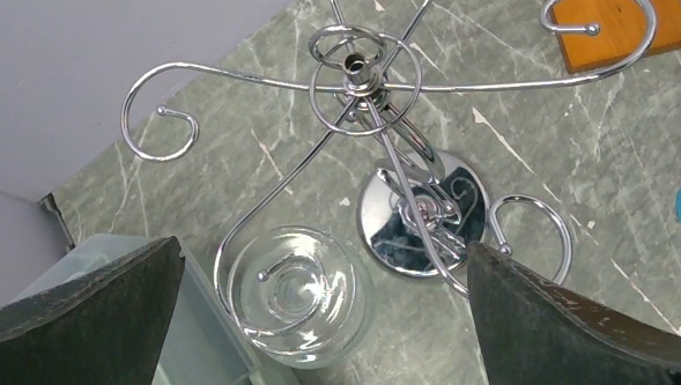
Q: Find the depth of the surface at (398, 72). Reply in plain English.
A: 599 mm or so.
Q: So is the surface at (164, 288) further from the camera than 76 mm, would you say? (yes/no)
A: Yes
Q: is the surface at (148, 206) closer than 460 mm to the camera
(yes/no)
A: No
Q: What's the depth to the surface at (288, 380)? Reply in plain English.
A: The depth is 472 mm.
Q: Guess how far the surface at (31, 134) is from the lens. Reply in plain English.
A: Roughly 607 mm.
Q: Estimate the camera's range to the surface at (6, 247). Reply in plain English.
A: 597 mm, roughly.
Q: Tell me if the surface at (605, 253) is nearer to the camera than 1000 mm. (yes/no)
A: Yes
